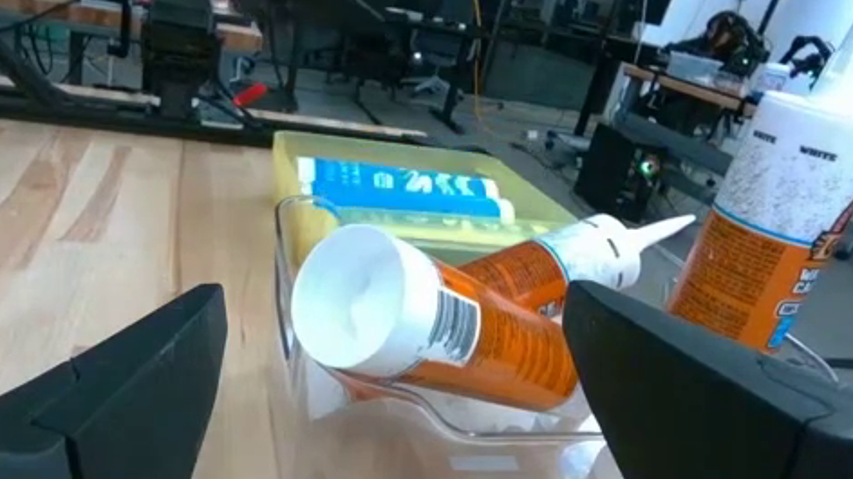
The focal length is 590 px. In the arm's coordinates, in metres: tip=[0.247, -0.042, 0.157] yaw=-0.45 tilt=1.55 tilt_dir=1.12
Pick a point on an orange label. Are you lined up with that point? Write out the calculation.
Orange label: pixel (750, 270)
Spot straight below the gripper: below the image
Gap right in the image ≈ 0.167 m
Gap up in the image ≈ 0.127 m
Image right, in the arm's axes = (cos(yaw), sin(yaw)) = (cos(-0.45), sin(-0.45)) = (0.900, -0.435)
Image up, in the arm's axes = (-sin(yaw), cos(yaw)) = (0.435, 0.900)
Move = gap right × image right + gap up × image up = 0.167 × (0.900, -0.435) + 0.127 × (0.435, 0.900) = (0.206, 0.042) m
New position = tip + move = (0.247, -0.042) + (0.206, 0.042) = (0.453, 0.000) m
Distance to move = √(0.206² + 0.042²) = 0.210 m
Lined up (within 0.02 m)? 0.210 ≥ 0.02, so no
